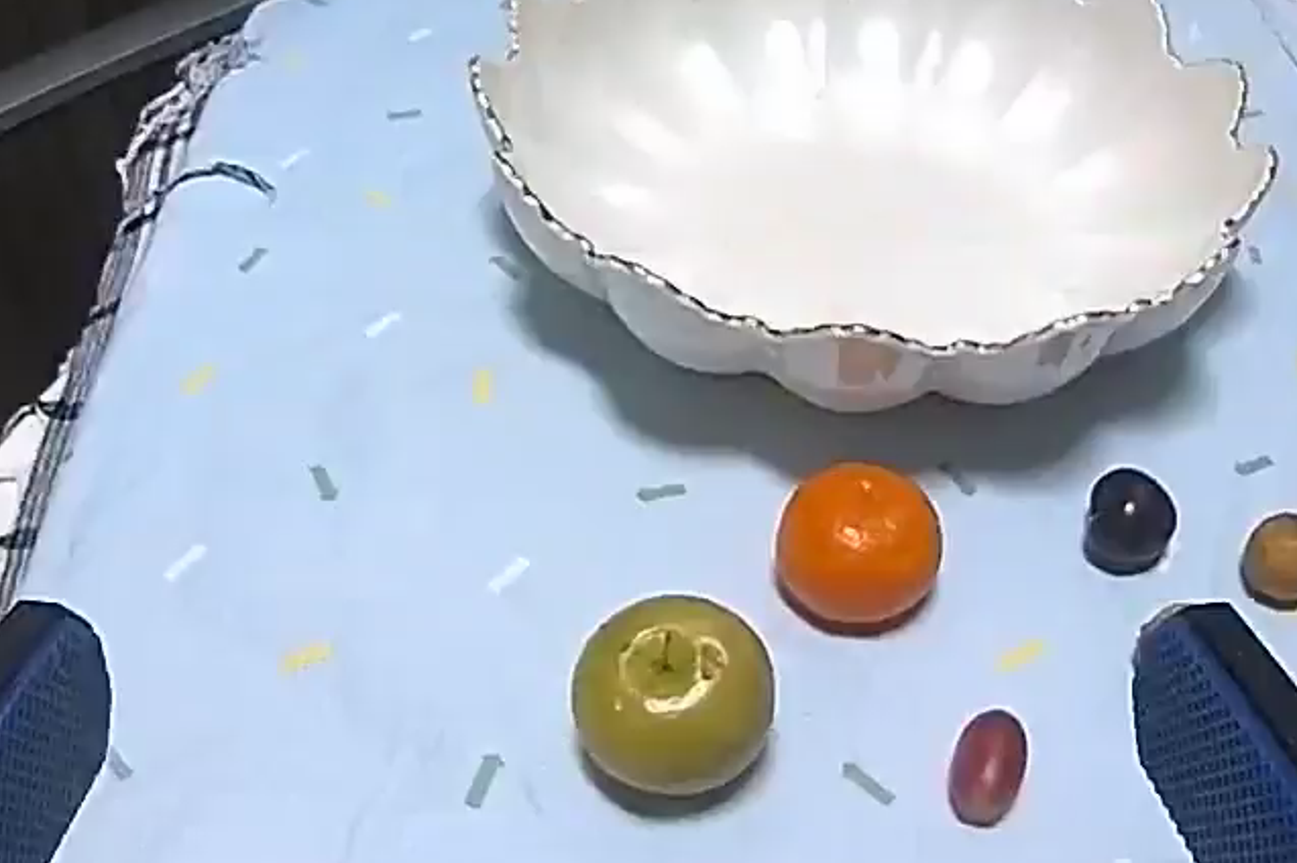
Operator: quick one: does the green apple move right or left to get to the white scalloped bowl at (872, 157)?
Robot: right
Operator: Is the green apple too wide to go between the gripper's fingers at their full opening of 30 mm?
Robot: yes
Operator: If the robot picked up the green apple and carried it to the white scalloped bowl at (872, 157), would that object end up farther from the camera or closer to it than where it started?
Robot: farther
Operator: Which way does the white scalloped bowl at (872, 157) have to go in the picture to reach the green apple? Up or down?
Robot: down
